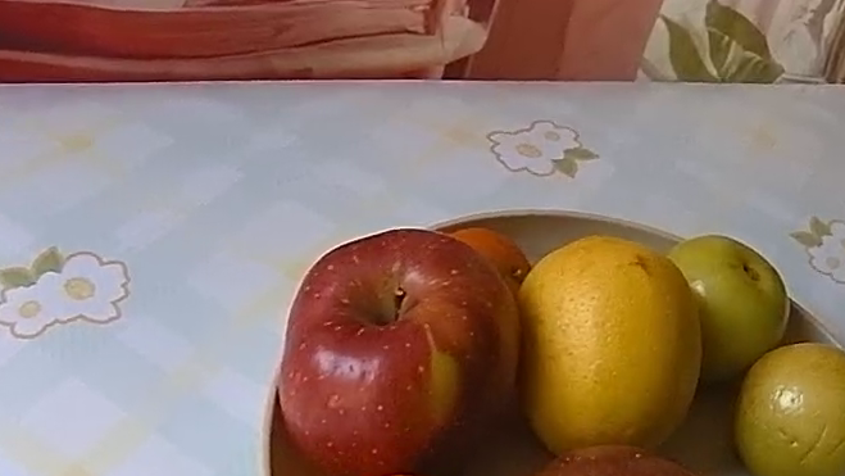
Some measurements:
**Question:** For a viewer looking at a mirror reflection of this photo, which item sits on the right-hand side, the yellow-green round fruit located at (809, 413) or the red apple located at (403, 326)?
**Answer:** The red apple.

**Question:** Loading items starting from the right side of the image, is the yellow-green round fruit located at (809, 413) loaded after or before the red apple?
**Answer:** Before.

